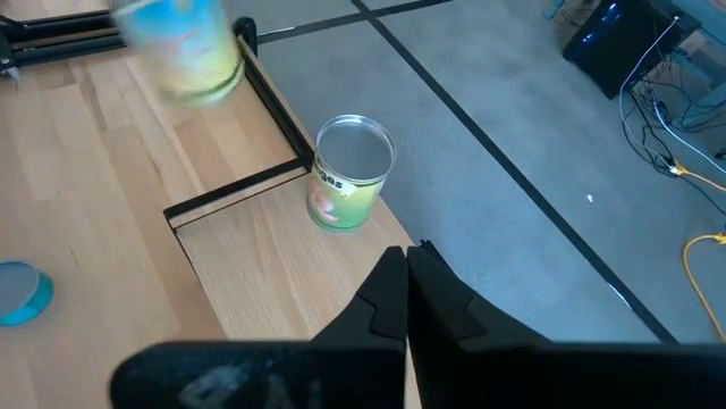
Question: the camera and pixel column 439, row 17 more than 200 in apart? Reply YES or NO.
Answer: NO

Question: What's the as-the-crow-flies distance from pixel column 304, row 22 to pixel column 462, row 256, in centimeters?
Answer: 158.5 cm

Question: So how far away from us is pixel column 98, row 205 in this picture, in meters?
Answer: 0.480 m

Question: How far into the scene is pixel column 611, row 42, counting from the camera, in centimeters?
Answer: 224.1 cm

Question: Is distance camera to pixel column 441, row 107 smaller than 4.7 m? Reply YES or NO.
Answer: YES

